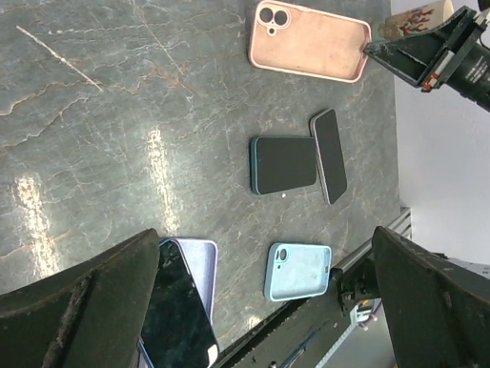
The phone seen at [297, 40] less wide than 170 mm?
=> yes
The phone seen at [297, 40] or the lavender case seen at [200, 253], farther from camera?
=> the phone
